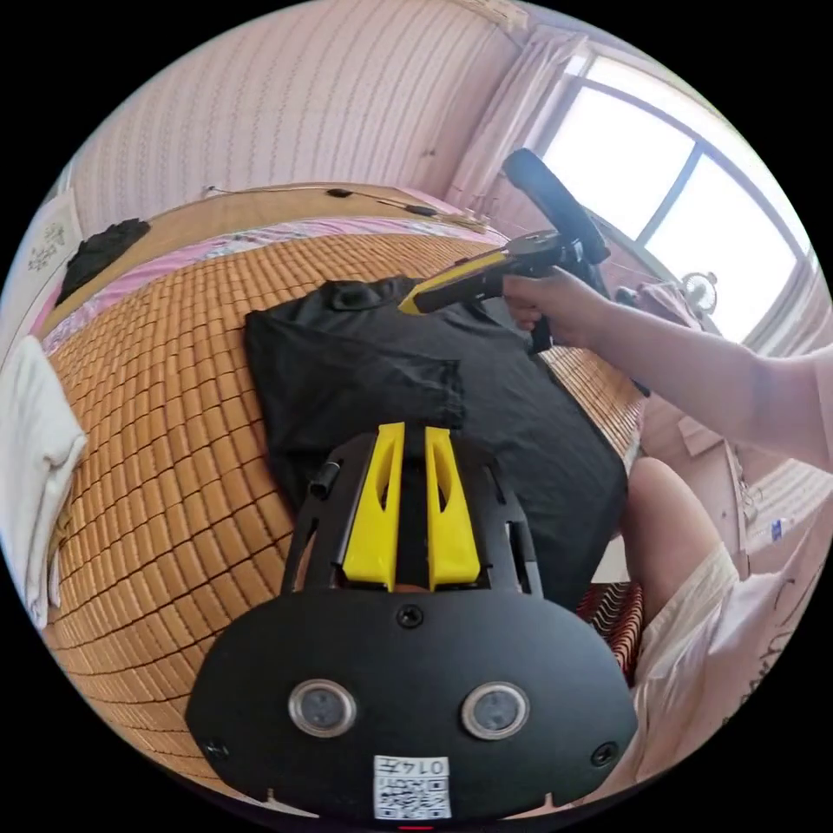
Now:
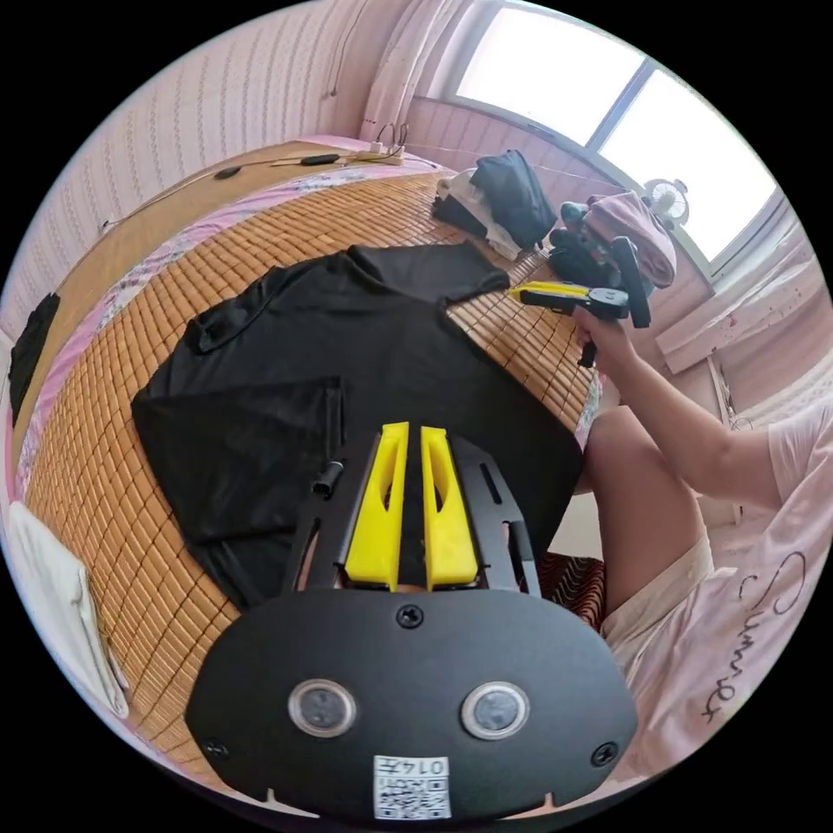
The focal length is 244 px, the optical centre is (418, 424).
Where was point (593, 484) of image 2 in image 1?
[634, 514]
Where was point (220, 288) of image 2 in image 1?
[350, 272]
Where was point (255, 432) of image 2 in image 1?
[383, 378]
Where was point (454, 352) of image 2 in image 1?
[539, 376]
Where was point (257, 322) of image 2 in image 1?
[388, 306]
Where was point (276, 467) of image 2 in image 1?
[400, 409]
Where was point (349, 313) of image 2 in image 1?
[463, 326]
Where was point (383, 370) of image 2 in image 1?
[490, 371]
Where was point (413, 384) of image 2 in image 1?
[512, 388]
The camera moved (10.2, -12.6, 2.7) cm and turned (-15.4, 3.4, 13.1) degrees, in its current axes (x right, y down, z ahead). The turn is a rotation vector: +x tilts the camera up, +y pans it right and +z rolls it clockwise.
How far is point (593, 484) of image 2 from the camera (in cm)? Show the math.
Same point in image 1: (634, 514)
Lens distortion: too large to triangulate
Depth: about 35.6 cm
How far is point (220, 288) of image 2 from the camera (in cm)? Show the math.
Same point in image 1: (350, 272)
Lens distortion: too large to triangulate
Depth: about 28.7 cm
